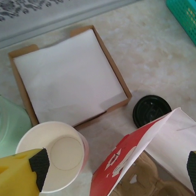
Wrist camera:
(1) Is the loose black lid at pixel (151, 110) on the left or right of the gripper as seen in the photo?
A. left B. right
Solution: B
(2) How distant is the mint-green cup at pixel (5, 126) from the gripper fingertips?
A. 20 cm B. 41 cm
Solution: A
(3) What's the approach-axis offset to the loose black lid at pixel (151, 110) from the fingertips?
A. 11 cm B. 17 cm C. 41 cm D. 26 cm
Solution: D
